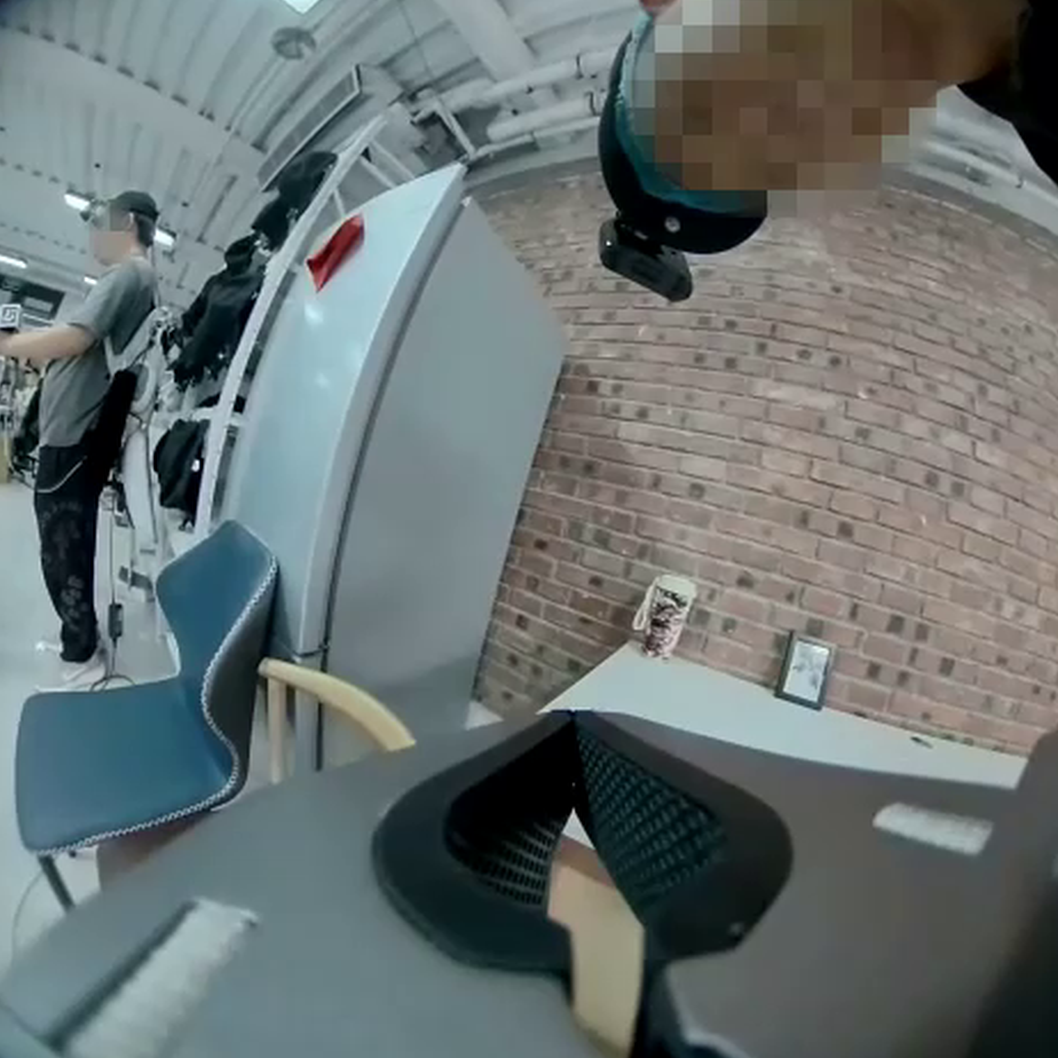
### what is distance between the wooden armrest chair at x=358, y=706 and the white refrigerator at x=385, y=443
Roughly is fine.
375 millimeters

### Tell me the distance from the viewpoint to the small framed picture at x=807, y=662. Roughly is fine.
634 millimeters

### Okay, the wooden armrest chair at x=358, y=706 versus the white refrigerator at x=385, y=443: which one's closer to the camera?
the wooden armrest chair

